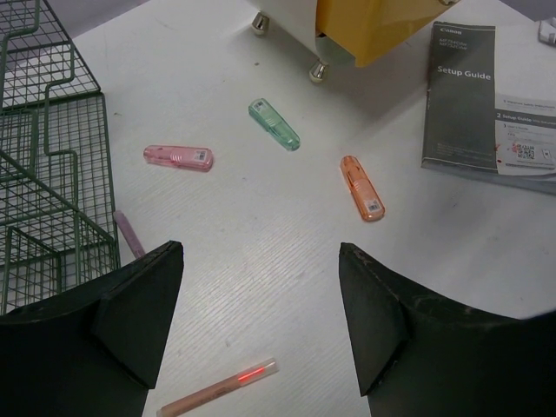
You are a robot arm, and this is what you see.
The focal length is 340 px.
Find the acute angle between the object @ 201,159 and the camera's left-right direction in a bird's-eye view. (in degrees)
8°
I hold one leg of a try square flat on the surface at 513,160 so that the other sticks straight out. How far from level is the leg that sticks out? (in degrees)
82°
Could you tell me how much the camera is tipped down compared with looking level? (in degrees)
66°
